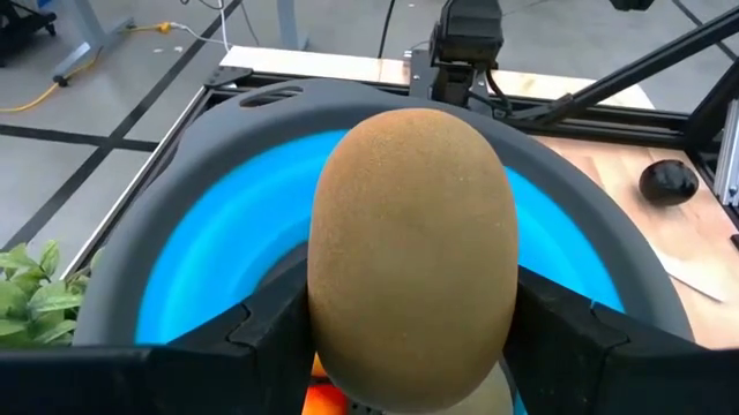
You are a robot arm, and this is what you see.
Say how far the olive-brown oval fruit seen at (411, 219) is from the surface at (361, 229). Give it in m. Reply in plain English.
The straight-line distance between the olive-brown oval fruit seen at (411, 219) and the surface at (361, 229) is 0.009 metres.

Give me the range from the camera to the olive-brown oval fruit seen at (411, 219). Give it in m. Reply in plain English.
The z-distance from the camera to the olive-brown oval fruit seen at (411, 219) is 0.069 metres.

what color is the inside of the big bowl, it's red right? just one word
blue

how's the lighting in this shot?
bright and fairly even

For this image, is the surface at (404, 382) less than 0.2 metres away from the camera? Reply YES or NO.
YES.

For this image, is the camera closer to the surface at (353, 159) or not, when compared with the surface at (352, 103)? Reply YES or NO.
YES.

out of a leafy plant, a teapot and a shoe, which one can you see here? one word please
plant

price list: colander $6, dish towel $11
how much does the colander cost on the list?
the colander costs $6.

